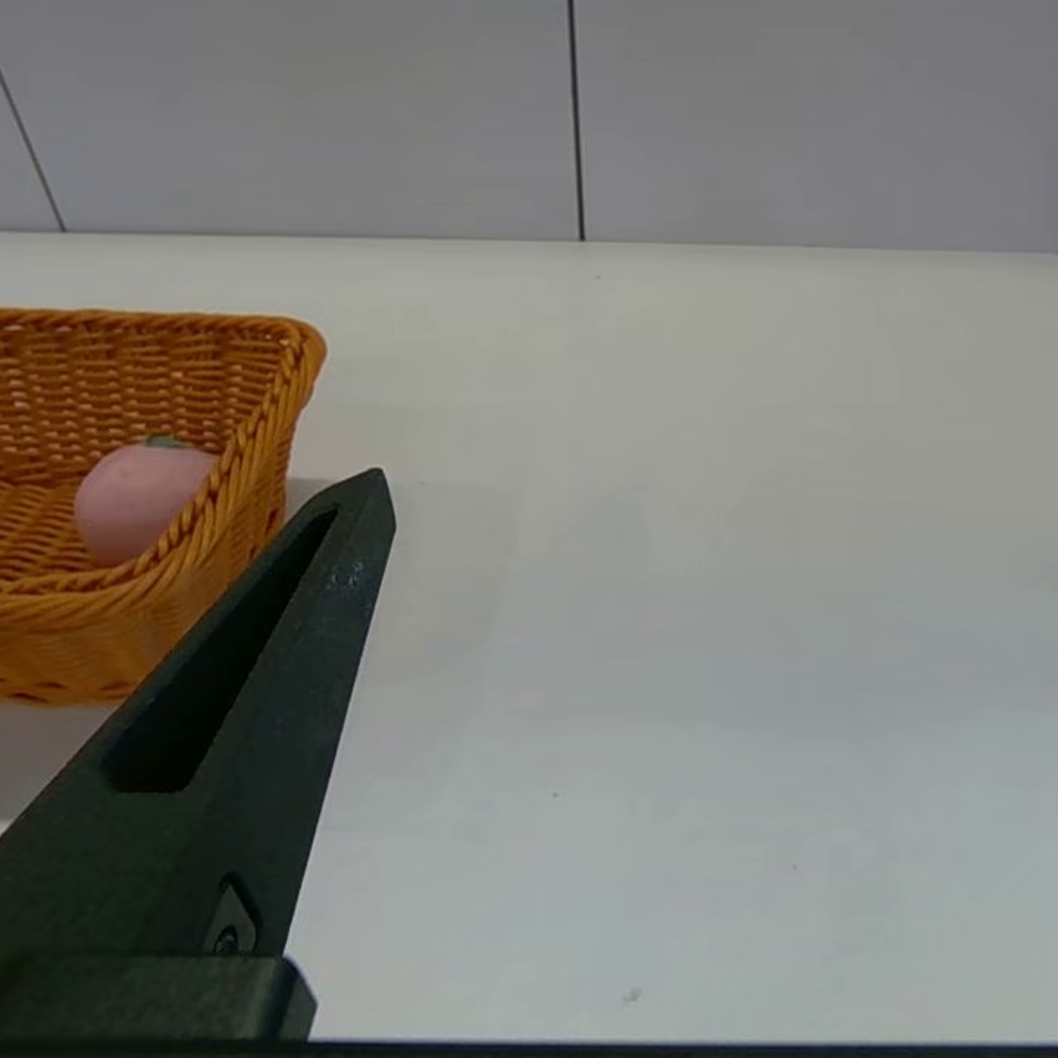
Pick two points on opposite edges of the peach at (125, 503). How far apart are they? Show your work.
Real size ≈ 5.5 cm
Opposite edges: (87, 550), (179, 439)
Size in the image = sqrt((179 - 87)^2 + (550 - 439)^2) = 144 px
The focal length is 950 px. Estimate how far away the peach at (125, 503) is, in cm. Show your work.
Distance from the camera = focal length * real size / size in the image = 950 * 5.5 / 144 = 36.3 cm
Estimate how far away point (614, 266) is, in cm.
63.4
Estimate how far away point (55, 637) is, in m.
0.28
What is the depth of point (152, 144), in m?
0.64
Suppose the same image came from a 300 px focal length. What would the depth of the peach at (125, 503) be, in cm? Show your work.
Distance from the camera = focal length * real size / size in the image = 300 * 5.5 / 144 = 11.5 cm
